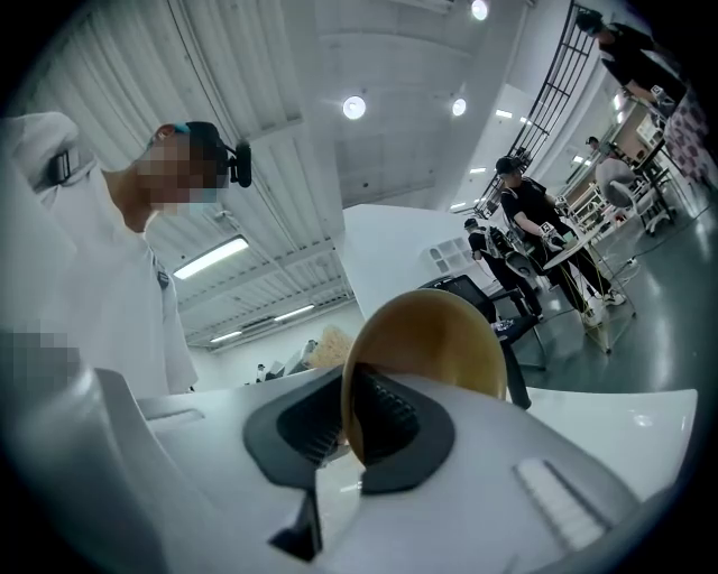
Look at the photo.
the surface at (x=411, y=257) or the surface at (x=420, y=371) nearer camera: the surface at (x=420, y=371)
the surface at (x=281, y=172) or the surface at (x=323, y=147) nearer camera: the surface at (x=323, y=147)
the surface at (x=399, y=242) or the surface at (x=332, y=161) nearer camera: the surface at (x=332, y=161)
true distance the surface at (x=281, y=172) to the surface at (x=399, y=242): 2.48 m
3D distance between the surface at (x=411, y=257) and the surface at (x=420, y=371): 3.27 m
